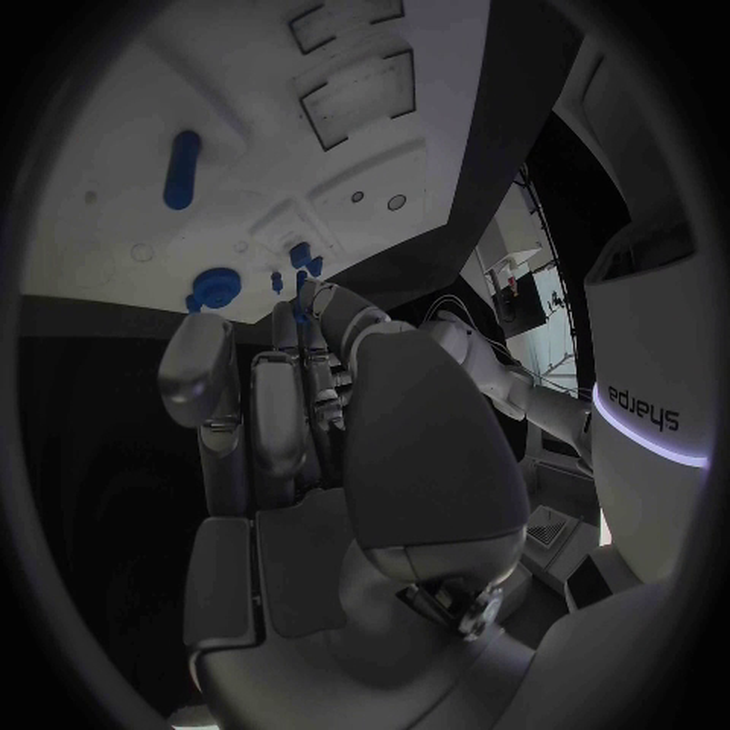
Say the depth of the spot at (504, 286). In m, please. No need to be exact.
approximately 1.48 m

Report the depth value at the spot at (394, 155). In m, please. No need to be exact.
approximately 0.14 m

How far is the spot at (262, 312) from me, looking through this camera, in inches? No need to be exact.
approximately 13 in

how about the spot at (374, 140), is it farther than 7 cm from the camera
yes

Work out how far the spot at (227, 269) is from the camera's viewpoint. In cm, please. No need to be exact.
approximately 19 cm

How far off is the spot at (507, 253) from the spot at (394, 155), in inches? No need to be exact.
approximately 61 in

